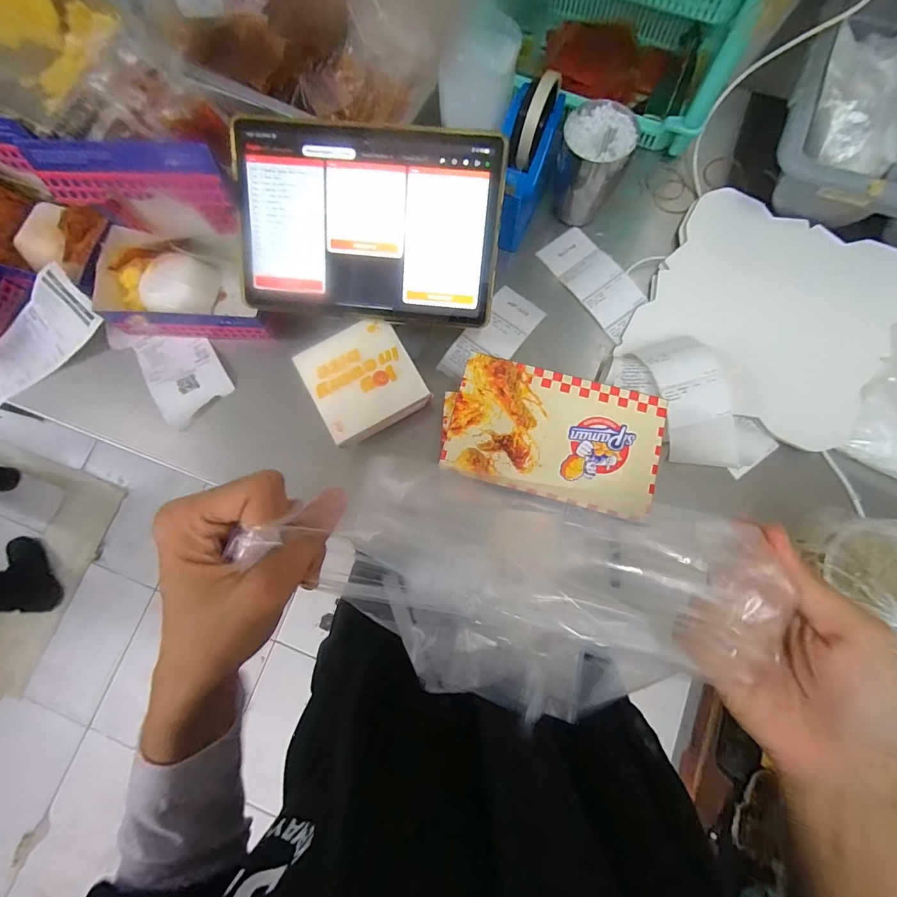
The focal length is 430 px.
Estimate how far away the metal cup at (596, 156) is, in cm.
48.0
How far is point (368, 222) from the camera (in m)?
0.406
